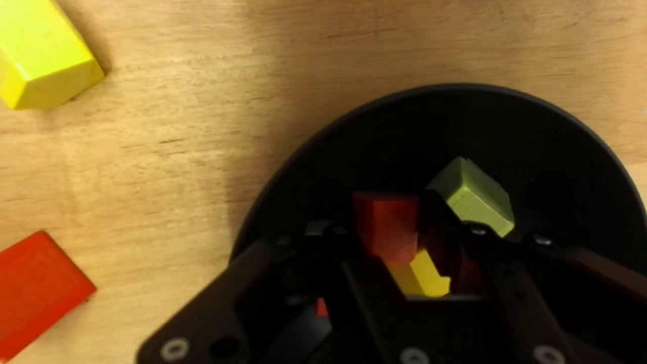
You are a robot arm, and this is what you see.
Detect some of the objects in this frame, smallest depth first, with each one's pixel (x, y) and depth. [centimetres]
1. yellow block: [45, 62], 14.2 cm
2. green block: [472, 194], 15.9 cm
3. black bowl: [559, 178], 16.5 cm

